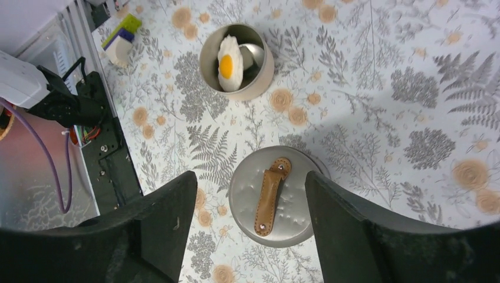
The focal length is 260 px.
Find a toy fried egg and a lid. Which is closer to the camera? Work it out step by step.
Toy fried egg: pixel (230, 57), depth ≈ 41.5 cm
Lid: pixel (292, 226), depth ≈ 25.6 cm
Compare the depths: 25.6 < 41.5
Closer: lid
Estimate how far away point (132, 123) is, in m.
0.542
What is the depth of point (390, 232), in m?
0.059
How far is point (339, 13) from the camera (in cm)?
41.3
